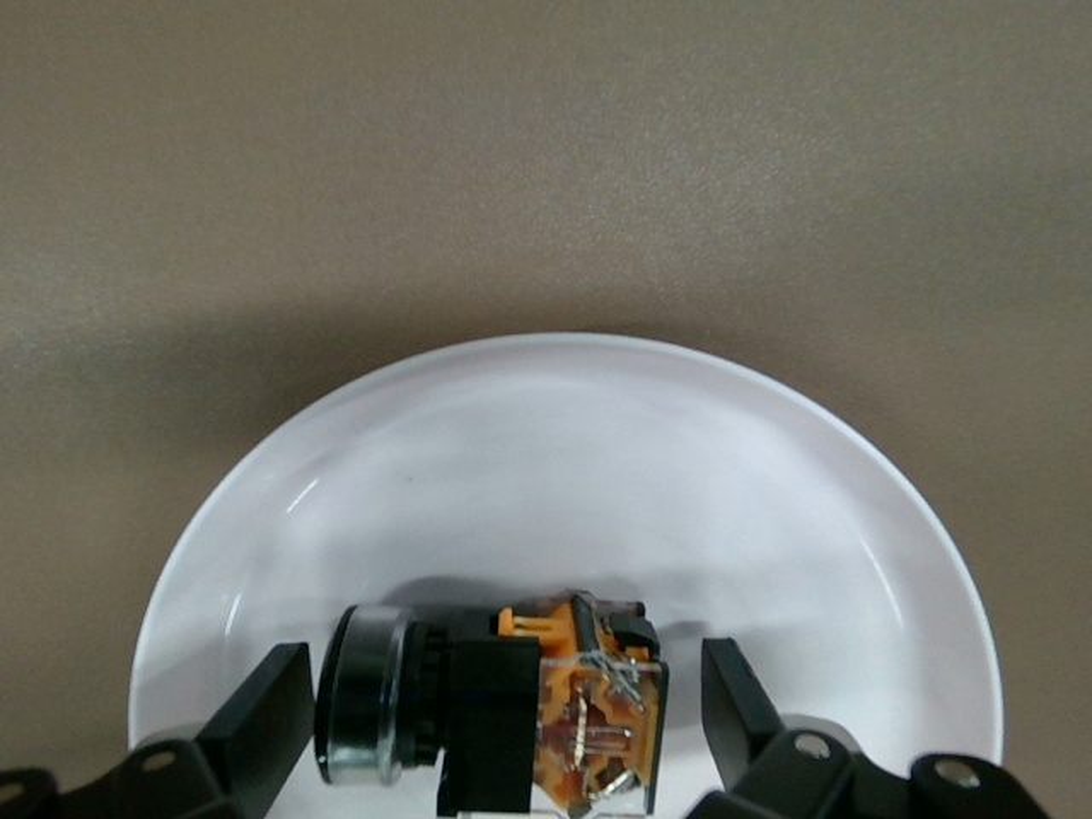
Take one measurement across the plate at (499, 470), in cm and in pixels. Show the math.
Real span: about 16.2 cm
Edge pixels: (197, 515), (986, 624)
Span in pixels = sqrt((986 - 197)^2 + (624 - 515)^2) = 796 px
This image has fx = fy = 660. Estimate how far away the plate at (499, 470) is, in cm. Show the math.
Depth = focal length * real span / span in pixels = 660 * 16.2 / 796 = 13.4 cm
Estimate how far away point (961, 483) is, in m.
0.149
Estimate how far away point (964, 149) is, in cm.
13.5
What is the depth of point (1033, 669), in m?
0.157
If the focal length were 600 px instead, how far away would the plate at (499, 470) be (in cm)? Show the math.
Depth = focal length * real span / span in pixels = 600 * 16.2 / 796 = 12.2 cm
